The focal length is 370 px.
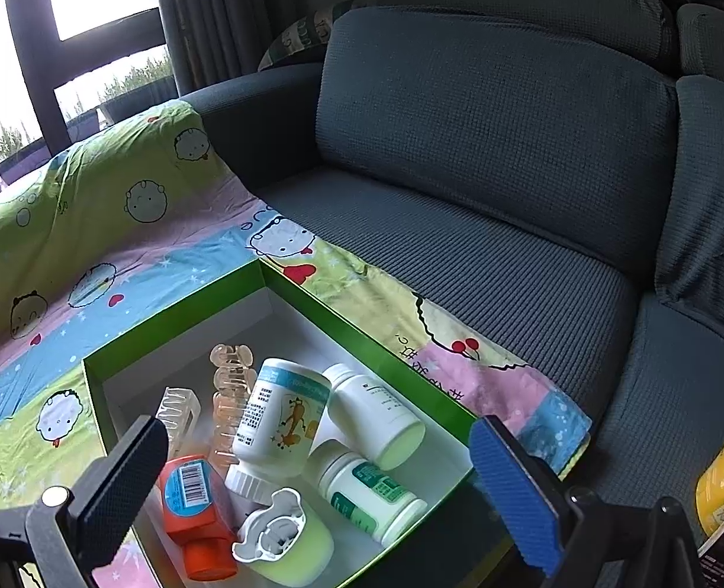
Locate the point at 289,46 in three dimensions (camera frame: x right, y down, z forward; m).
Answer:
(-0.172, -0.667, 0.795)

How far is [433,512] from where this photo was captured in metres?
0.160

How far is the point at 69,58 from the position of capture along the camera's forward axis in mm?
716

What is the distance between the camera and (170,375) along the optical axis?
0.318m

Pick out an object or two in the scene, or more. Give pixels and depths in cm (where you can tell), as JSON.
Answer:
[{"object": "white lid", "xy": [289, 544]}, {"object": "dark grey sofa", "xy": [487, 136], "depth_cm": 49.5}, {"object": "green box", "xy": [369, 361], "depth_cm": 27.0}, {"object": "teal band", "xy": [295, 381]}, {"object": "orange bottle", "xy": [194, 511], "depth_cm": 17.3}]

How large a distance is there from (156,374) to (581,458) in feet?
1.359

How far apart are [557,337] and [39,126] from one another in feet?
4.838

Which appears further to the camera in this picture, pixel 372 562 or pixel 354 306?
pixel 354 306

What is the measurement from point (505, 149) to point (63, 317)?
0.713 metres

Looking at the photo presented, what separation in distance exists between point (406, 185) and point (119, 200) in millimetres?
509

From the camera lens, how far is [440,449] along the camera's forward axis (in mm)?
241

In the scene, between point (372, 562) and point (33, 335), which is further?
point (33, 335)

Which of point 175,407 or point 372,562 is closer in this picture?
point 372,562

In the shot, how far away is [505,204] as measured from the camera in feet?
1.688

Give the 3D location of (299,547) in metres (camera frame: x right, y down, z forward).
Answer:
(-0.031, 0.139, 0.163)

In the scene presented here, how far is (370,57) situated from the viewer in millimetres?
578

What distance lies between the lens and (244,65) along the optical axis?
0.985 m

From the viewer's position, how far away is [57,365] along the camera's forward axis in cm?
34.1
